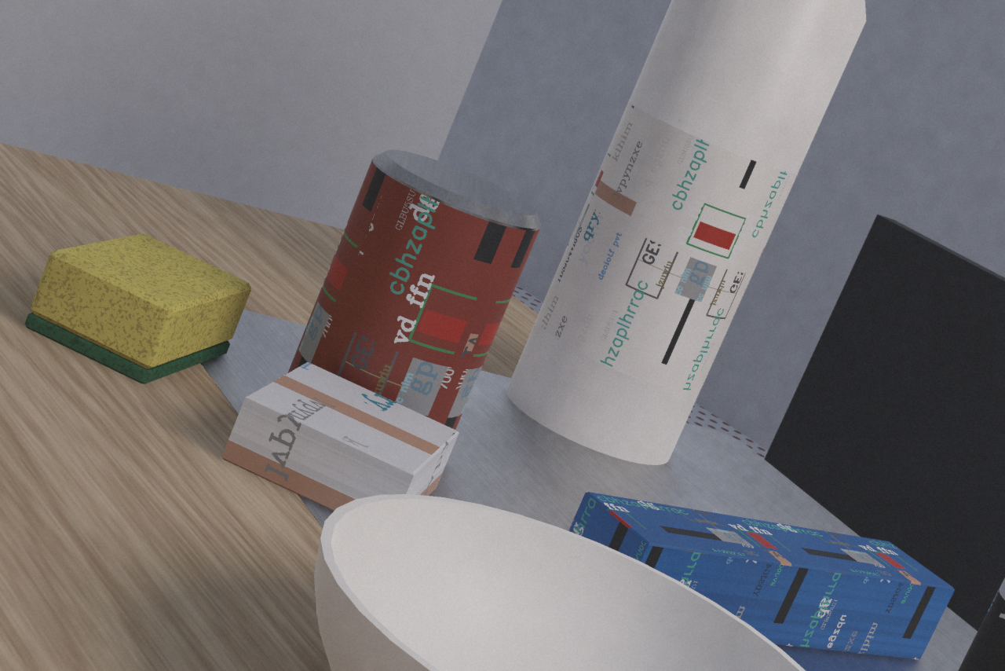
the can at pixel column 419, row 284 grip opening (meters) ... 0.07
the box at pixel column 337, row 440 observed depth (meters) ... 0.68
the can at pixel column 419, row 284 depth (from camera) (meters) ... 0.75
